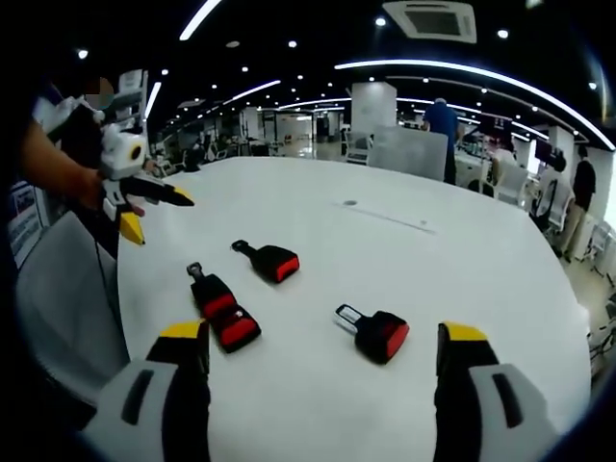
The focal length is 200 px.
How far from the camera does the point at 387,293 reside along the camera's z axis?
26.8cm

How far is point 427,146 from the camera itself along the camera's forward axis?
90.5cm

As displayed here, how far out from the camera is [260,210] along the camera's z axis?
1.754 ft

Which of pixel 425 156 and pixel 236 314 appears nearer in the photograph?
pixel 236 314

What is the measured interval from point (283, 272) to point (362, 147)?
10.072 ft

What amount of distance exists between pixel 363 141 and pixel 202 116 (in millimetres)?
5394

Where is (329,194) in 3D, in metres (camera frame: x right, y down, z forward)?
(0.046, -0.131, 0.637)

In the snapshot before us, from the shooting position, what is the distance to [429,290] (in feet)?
0.869

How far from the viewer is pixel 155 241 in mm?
400

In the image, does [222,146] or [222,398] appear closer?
[222,398]

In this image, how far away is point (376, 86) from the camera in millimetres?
4000

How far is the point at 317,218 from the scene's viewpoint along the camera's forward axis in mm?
487

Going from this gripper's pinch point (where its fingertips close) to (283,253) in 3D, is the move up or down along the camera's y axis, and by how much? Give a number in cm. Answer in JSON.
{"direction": "up", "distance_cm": 3.5}

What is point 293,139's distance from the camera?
19.083 feet

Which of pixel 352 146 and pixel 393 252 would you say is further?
pixel 352 146

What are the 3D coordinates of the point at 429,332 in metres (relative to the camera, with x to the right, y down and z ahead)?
(0.141, 0.119, 0.202)

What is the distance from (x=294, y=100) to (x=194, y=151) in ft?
11.886

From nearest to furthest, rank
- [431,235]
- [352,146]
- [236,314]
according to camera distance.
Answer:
[236,314], [431,235], [352,146]

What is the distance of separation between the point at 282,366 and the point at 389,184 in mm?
756

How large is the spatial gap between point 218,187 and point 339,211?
55.7cm

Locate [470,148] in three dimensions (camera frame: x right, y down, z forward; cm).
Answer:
(363.1, -205.0, 340.8)

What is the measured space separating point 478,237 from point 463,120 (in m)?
6.117

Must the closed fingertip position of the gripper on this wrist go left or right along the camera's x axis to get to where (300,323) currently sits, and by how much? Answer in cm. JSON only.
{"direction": "left", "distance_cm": 2.1}

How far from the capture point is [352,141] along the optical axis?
2.970 m

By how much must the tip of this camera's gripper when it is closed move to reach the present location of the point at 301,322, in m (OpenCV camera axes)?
(-0.020, 0.043, 0.105)

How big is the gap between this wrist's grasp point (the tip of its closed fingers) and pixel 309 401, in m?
0.095

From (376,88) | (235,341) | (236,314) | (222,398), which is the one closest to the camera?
(222,398)
